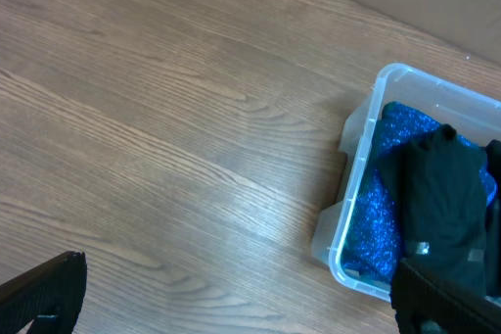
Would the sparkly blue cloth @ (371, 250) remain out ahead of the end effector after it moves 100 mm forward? Yes
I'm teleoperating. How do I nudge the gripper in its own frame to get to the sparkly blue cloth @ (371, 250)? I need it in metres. Right by 0.152 m, down by 0.177 m, forward by 0.205 m
